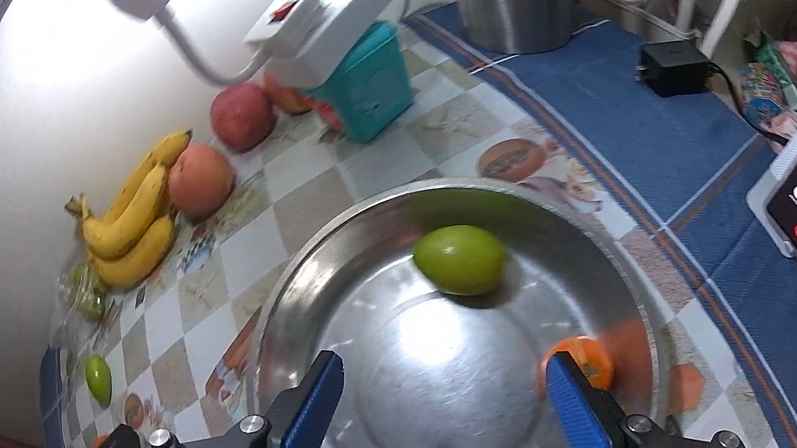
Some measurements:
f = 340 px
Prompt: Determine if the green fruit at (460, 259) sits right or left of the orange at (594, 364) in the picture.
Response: left

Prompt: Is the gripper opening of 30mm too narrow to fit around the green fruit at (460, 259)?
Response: yes

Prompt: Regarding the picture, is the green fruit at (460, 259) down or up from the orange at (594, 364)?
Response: up

